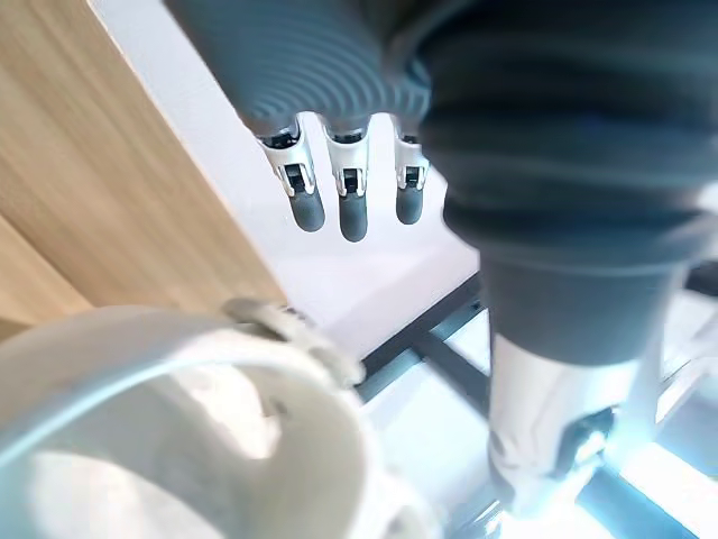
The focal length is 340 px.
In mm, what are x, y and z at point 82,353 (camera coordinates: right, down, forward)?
(-62, 16, 73)

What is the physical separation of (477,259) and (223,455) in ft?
0.87

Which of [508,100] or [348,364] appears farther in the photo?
[348,364]

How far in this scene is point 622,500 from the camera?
0.15 meters

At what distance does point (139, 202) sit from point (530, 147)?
0.14 metres

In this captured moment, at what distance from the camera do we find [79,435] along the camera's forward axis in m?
0.09

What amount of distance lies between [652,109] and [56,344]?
0.370ft

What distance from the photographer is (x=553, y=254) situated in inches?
1.76

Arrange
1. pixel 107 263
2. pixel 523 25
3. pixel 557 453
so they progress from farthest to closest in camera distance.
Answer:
1. pixel 107 263
2. pixel 557 453
3. pixel 523 25

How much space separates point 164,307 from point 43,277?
0.04m

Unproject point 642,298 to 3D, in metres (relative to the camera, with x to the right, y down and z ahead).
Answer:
(0.036, 0.003, 0.044)

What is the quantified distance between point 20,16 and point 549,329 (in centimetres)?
16.8

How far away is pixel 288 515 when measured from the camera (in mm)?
112

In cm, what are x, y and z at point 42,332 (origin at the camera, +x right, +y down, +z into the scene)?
(-8.1, 1.4, 8.3)

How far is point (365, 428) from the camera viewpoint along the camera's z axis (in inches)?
3.89

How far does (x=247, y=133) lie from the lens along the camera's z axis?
184mm

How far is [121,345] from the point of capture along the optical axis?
0.245 feet

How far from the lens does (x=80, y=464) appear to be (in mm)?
87

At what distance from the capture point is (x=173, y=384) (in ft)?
0.34

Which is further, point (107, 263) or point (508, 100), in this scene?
point (107, 263)

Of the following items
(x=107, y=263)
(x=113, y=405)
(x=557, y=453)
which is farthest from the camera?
(x=107, y=263)
